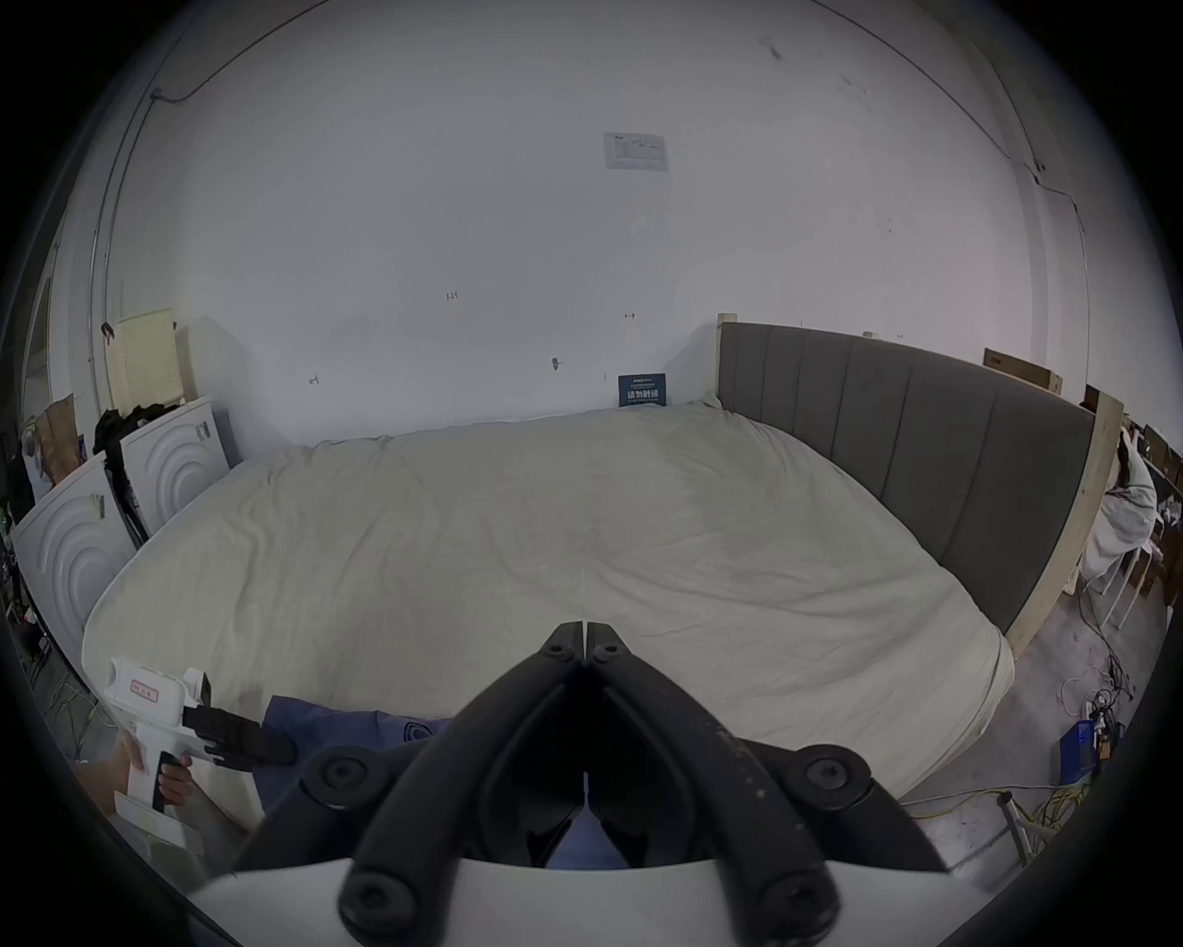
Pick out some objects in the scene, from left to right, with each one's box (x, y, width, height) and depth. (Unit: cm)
1. white cloth: [83, 404, 931, 390], 45.8 cm
2. dark blue box: [618, 373, 49, 34], 124.4 cm

